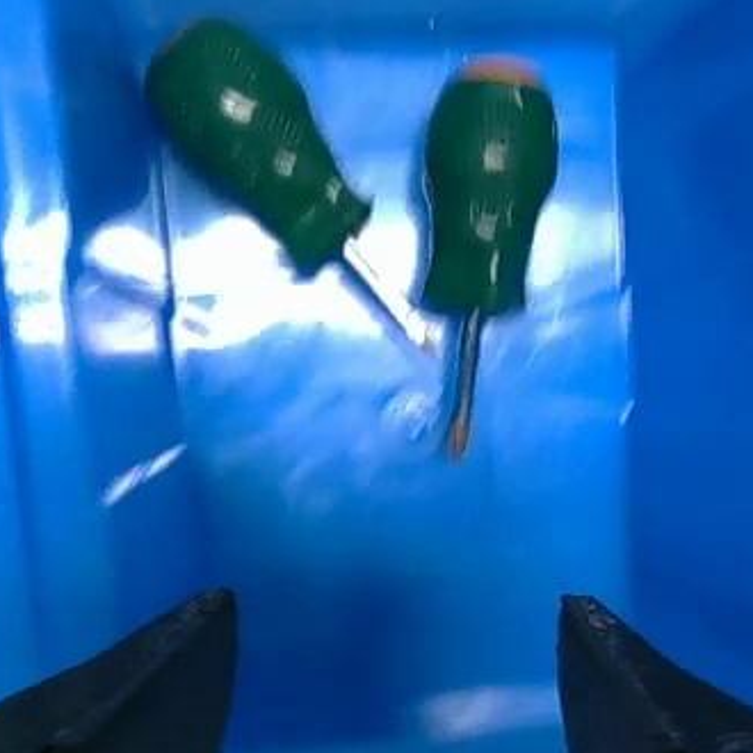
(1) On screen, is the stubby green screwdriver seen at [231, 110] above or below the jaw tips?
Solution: The stubby green screwdriver seen at [231, 110] appears above the jaw tips in the picture.
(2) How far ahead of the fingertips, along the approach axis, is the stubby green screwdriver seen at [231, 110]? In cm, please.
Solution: That'd be 12.1 cm.
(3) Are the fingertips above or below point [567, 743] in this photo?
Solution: The fingertips appear above point [567, 743] in the photo.
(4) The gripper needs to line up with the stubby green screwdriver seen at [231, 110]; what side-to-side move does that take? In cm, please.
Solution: Roughly 4.1 cm left.
